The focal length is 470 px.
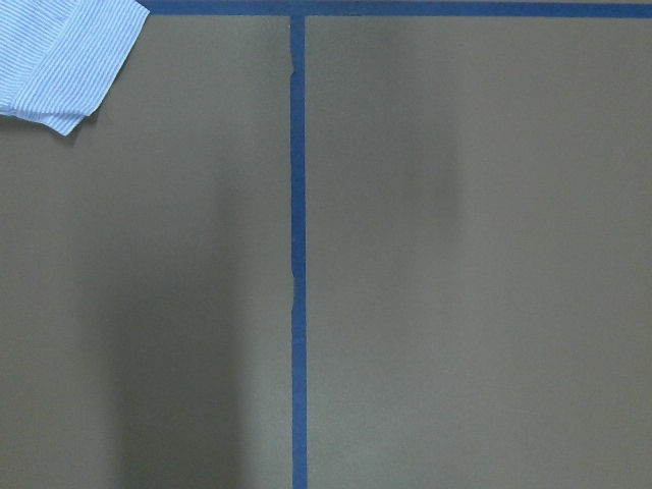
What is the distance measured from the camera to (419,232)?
12.92 inches

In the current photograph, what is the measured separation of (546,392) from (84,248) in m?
0.337

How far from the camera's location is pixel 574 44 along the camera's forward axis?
0.329 m

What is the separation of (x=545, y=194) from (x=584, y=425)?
0.167 m

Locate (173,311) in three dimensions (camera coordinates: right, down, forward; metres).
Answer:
(-0.105, 0.047, 0.323)

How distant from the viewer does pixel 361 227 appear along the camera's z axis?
1.072 feet

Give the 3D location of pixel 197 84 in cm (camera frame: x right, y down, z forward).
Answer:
(-8.9, -10.8, 32.1)

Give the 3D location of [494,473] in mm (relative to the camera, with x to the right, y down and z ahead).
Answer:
(119, 163, 333)

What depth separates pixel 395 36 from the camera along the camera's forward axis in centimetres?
32.5

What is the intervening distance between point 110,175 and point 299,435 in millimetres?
221

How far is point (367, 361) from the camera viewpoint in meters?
0.329

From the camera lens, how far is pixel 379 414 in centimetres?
32.9

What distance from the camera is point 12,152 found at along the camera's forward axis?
1.045 ft

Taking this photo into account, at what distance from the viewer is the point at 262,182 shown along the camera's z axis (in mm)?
324

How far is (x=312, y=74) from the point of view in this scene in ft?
1.062

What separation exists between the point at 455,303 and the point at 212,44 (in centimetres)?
24.5

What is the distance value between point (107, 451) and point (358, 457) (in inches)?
6.81

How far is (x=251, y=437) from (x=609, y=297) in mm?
271
